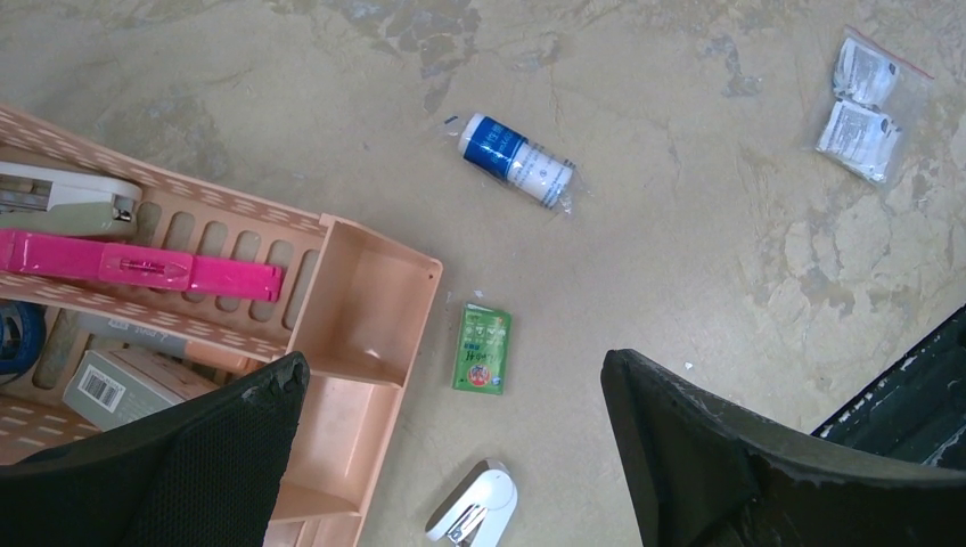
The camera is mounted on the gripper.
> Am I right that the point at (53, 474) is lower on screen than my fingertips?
yes
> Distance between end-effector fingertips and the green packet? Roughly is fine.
19 cm
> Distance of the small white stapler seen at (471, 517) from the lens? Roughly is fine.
31 cm
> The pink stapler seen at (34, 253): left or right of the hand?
left
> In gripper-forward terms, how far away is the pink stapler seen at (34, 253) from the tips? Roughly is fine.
13 cm
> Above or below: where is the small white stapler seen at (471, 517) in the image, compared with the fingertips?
below
